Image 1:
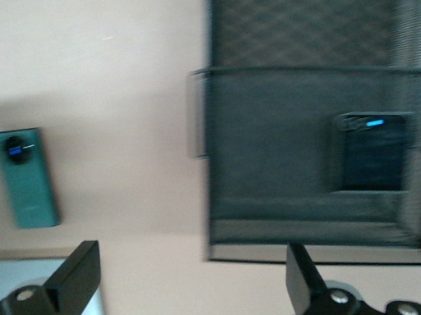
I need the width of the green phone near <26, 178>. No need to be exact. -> about 0.07 m
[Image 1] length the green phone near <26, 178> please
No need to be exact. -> about 0.15 m
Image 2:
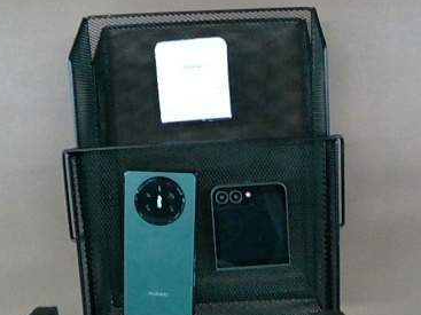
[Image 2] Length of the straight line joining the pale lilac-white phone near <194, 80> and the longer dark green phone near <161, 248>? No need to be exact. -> about 0.21 m
